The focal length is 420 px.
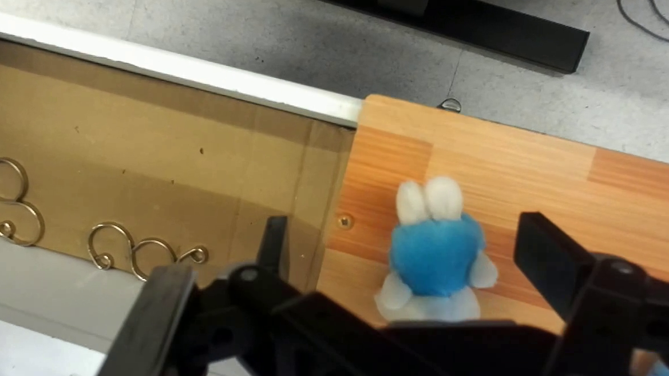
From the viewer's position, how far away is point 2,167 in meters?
0.326

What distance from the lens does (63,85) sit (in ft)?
1.024

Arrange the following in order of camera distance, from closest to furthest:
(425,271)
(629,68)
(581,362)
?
(581,362)
(425,271)
(629,68)

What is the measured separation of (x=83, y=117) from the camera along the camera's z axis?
1.030 ft

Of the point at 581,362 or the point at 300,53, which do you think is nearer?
the point at 581,362

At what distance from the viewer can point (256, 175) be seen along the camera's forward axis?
303 millimetres

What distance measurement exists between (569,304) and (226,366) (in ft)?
0.609

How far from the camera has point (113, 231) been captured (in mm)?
325

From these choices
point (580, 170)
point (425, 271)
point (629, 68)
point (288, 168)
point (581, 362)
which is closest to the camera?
point (581, 362)

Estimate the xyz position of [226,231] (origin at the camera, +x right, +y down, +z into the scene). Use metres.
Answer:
(-0.080, 0.032, 0.313)

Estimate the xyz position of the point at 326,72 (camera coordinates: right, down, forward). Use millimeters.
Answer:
(-15, -221, 799)

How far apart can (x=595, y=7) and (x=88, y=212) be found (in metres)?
0.842

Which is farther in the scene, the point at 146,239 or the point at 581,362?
the point at 146,239

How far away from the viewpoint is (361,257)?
203mm

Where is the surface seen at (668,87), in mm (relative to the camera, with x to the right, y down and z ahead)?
(589, -177, 737)

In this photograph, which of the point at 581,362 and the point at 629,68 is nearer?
the point at 581,362

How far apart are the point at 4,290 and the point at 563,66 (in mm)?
808

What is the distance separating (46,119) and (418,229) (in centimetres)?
30.0

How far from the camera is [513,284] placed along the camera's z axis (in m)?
0.197

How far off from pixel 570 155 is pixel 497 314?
0.265 ft

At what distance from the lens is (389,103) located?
199 millimetres

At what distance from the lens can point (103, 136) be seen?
0.314 metres

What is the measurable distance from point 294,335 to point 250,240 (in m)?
0.230
